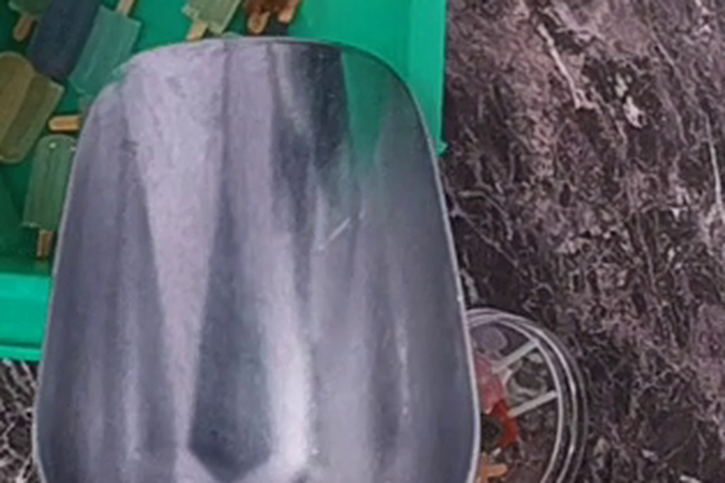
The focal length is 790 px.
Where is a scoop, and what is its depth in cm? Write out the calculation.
Position in the image: (257, 435)
Opposite edges: (35, 428), (476, 428)
Span in the image = 476 - 35 = 441 px
True span ≈ 5.6 cm
Distance from the camera = focal length · true span / span in the image = 790 · 5.6 / 441 = 10.0 cm
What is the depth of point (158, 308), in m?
0.101
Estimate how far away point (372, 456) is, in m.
0.094
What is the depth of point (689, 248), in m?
0.367
